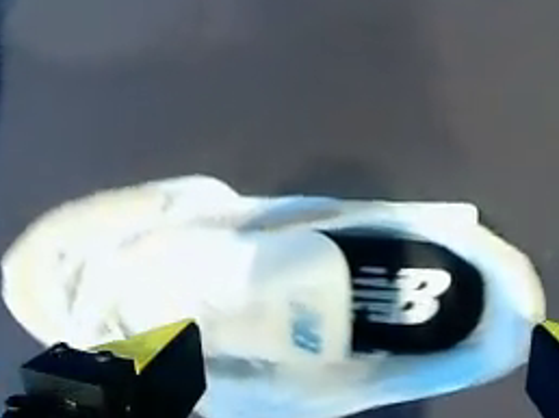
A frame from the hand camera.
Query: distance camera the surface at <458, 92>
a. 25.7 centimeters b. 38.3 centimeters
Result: a. 25.7 centimeters
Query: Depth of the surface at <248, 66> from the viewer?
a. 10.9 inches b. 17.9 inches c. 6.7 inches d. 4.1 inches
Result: a. 10.9 inches
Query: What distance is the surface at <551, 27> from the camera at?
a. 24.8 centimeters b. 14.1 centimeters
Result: a. 24.8 centimeters
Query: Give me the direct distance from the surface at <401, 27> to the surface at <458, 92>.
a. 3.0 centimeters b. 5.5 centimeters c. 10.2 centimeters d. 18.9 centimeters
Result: b. 5.5 centimeters
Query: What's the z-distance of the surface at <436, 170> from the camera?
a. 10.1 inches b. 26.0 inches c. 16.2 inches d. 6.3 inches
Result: a. 10.1 inches
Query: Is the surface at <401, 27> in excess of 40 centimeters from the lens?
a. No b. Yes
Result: a. No
